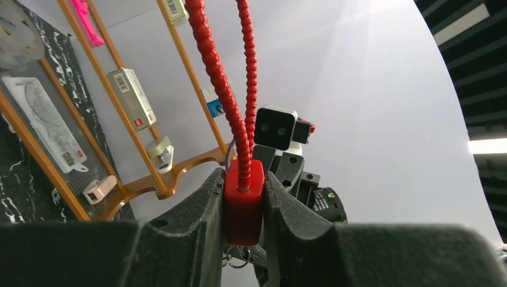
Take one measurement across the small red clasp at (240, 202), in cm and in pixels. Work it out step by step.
Physical size: about 1.6 cm
Edges: (225, 202), (262, 202)
Size in the image = 262 - 225 = 37 px
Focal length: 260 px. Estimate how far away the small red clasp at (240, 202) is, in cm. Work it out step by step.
Depth = focal length * physical size / size in the image = 260 * 1.6 / 37 = 11.2 cm
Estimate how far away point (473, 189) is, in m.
0.738
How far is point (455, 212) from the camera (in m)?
0.739
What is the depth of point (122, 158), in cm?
69.9
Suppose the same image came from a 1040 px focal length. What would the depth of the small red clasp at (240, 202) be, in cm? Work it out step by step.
Depth = focal length * physical size / size in the image = 1040 * 1.6 / 37 = 45.0 cm
